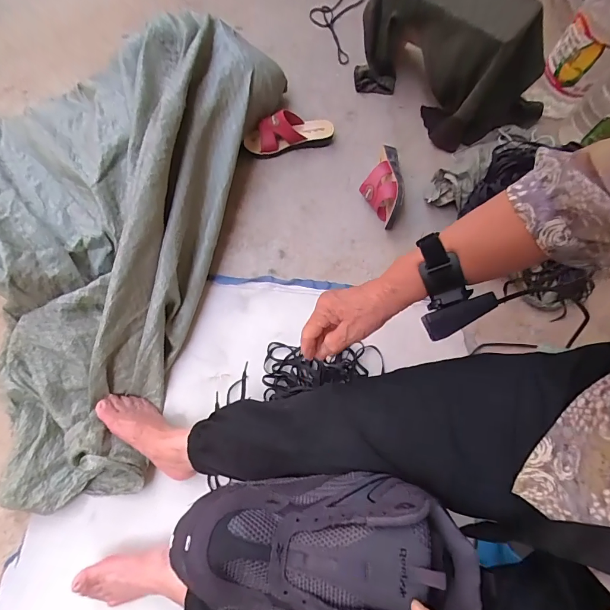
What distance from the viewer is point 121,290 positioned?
2.053ft

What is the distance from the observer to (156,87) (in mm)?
801

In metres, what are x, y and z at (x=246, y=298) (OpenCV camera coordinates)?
(-0.128, -0.014, 0.793)

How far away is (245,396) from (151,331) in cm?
21.7

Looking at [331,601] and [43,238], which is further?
[43,238]

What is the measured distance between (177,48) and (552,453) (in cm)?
106.2

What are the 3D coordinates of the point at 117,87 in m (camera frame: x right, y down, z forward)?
(-0.431, -0.499, 0.830)

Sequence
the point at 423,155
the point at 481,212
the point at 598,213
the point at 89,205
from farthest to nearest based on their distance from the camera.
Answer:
the point at 423,155 > the point at 89,205 > the point at 481,212 > the point at 598,213

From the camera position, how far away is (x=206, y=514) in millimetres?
334

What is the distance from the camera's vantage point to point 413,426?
0.349m

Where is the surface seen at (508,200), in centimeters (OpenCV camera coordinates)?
(17.6, -9.0, 31.2)

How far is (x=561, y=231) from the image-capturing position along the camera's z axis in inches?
11.45

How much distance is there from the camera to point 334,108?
3.437 feet

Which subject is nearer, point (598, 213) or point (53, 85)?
point (598, 213)

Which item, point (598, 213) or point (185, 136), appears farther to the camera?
point (185, 136)

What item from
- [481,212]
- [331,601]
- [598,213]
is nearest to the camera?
[598,213]

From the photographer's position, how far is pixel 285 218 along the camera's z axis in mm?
875

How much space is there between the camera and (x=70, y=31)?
110.4 centimetres

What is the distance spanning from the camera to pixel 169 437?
603mm

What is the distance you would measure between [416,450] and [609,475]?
14.3cm

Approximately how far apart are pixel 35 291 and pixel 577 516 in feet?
2.502

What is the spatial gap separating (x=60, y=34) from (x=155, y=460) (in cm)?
130.4

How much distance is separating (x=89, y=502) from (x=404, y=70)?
133.7 centimetres
